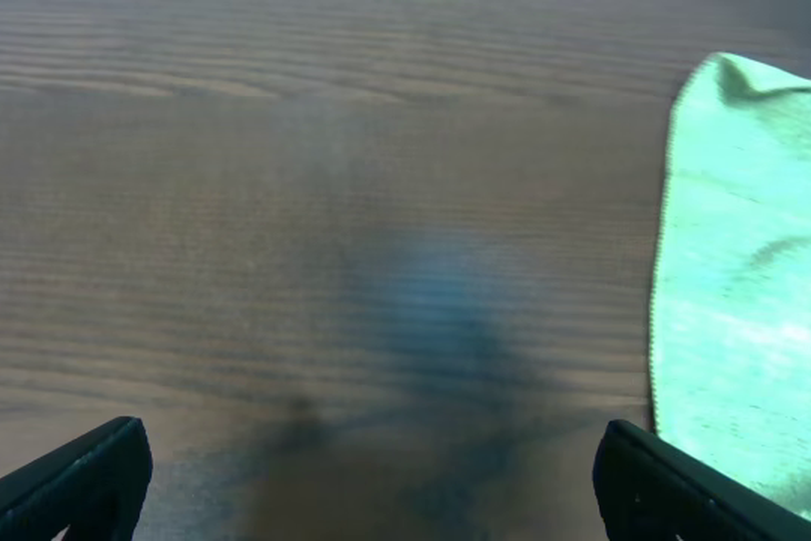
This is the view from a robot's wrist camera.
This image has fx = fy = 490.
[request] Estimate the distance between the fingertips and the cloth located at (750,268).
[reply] 23.3 centimetres
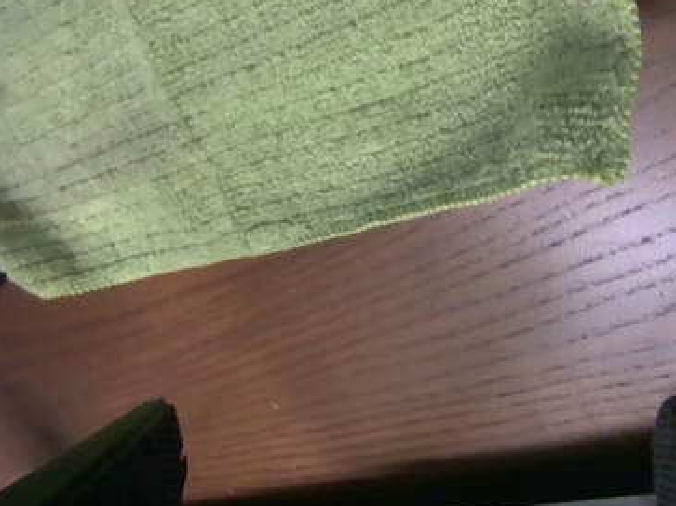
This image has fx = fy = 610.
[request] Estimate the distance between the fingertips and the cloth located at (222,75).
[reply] 13.8 centimetres
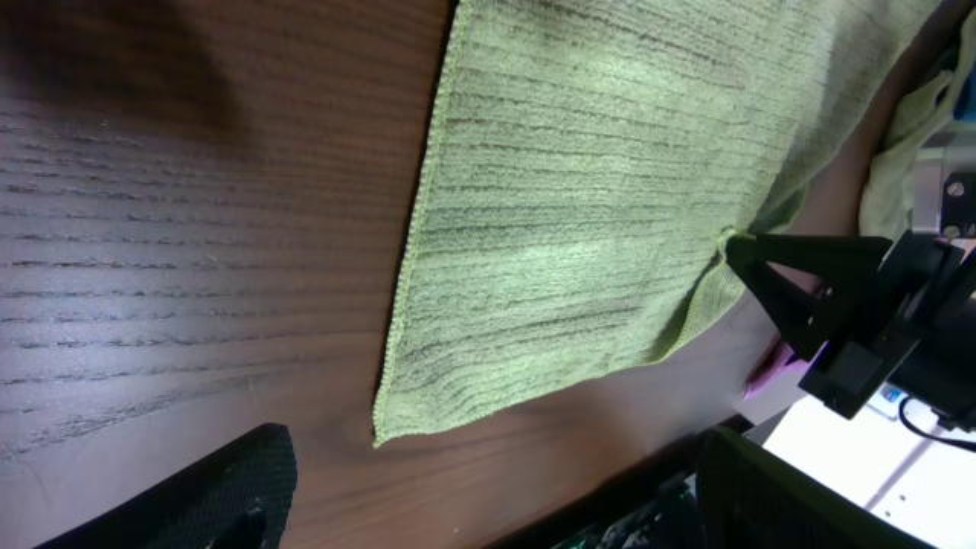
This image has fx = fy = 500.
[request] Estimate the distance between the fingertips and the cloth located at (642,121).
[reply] 16.2 centimetres
